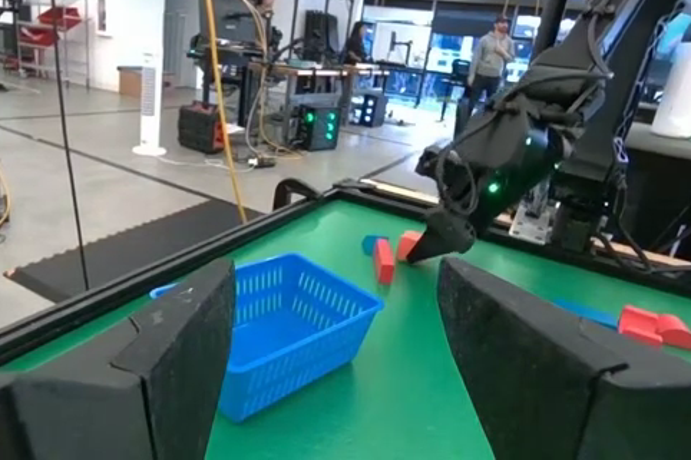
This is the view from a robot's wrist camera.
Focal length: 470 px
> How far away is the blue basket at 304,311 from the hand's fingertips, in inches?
12.8 inches
